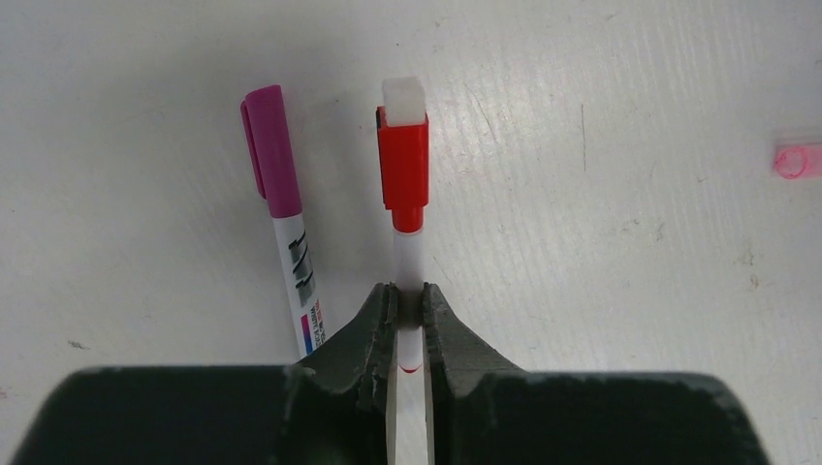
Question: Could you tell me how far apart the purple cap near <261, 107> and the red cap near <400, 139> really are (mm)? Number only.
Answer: 58

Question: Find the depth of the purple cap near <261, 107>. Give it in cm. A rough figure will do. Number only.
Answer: 13

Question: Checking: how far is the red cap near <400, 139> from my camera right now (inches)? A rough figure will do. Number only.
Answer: 4

